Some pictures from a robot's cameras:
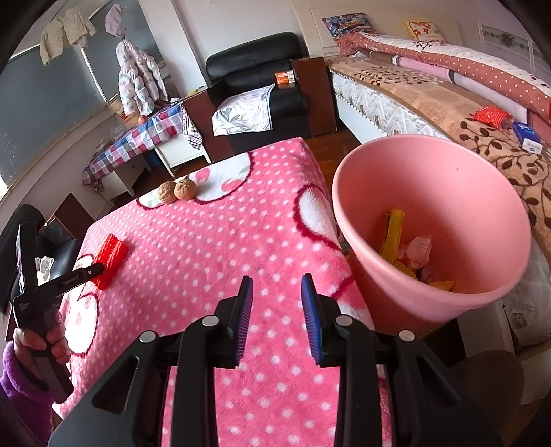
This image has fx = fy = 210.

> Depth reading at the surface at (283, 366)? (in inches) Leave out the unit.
5.1
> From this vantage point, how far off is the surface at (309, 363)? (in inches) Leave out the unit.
4.9
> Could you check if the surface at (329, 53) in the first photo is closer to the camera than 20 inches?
No
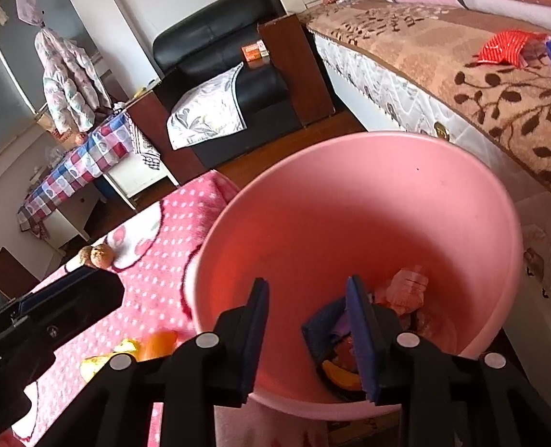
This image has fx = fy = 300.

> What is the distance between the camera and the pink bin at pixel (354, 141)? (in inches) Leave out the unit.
9.7
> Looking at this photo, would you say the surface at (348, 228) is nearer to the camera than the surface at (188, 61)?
Yes
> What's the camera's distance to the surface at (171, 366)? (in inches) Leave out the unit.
2.8
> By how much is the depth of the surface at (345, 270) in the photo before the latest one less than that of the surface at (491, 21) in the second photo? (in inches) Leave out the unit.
6.5
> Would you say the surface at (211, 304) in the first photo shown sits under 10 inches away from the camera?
Yes
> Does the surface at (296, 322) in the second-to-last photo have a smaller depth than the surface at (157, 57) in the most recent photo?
Yes
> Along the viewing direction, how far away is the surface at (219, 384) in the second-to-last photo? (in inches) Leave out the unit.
5.0
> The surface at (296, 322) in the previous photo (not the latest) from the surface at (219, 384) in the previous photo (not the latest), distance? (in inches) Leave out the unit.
3.2
